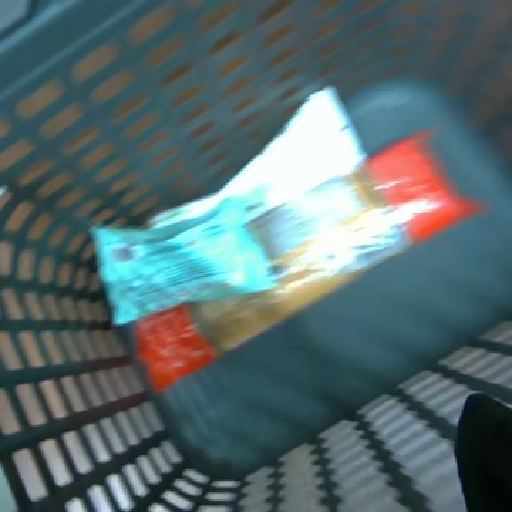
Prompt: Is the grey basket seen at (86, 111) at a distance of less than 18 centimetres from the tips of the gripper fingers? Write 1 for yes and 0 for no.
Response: 0

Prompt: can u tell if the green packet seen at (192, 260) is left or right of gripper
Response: left

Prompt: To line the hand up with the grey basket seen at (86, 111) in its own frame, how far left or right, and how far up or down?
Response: left: 76 millimetres, up: 30 millimetres

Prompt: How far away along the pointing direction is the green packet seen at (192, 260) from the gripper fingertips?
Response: 255 millimetres

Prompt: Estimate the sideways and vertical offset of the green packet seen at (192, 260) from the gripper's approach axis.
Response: left: 17 millimetres, down: 91 millimetres

